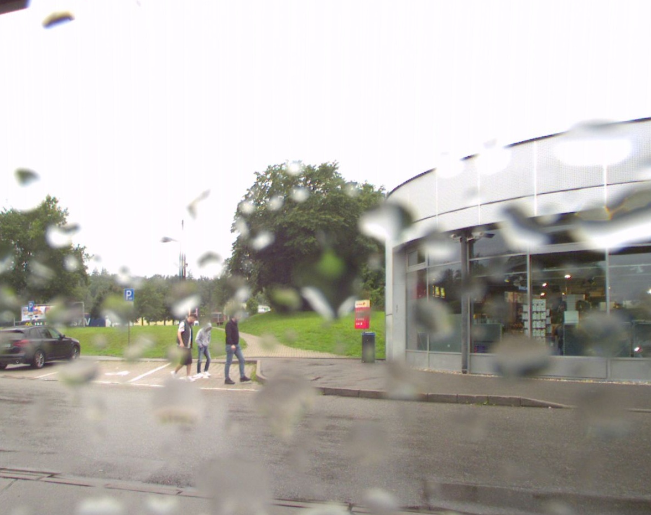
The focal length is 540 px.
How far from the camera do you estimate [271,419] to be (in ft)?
26.5

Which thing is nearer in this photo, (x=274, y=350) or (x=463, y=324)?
(x=463, y=324)

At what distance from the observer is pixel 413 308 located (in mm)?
17699

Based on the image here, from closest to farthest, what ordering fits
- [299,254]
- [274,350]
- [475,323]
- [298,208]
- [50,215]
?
1. [475,323]
2. [274,350]
3. [298,208]
4. [299,254]
5. [50,215]

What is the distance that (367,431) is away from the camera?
737 cm

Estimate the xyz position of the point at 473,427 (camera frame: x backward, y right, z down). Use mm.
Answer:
(-8040, 2037, 2395)

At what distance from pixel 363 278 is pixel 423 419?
1314 inches

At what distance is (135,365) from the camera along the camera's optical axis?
19.1 metres

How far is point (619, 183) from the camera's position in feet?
42.8

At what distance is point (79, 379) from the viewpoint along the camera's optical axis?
14704 mm

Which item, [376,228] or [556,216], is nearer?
[556,216]

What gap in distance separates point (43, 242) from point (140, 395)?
43621 mm

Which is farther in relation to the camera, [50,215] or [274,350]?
[50,215]

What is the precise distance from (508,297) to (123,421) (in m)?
16.3

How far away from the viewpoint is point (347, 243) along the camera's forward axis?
157ft

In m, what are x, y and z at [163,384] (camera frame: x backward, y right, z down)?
(-13.35, -4.24, 3.26)

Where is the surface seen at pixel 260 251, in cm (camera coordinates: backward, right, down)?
(-4509, -560, -54)

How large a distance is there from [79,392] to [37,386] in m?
2.13

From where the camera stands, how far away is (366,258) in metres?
44.3

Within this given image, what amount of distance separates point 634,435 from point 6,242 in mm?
51246

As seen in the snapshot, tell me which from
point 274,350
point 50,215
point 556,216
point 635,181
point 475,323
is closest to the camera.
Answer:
point 635,181

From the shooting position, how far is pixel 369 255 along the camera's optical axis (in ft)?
145

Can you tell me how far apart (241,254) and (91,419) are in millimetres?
37214
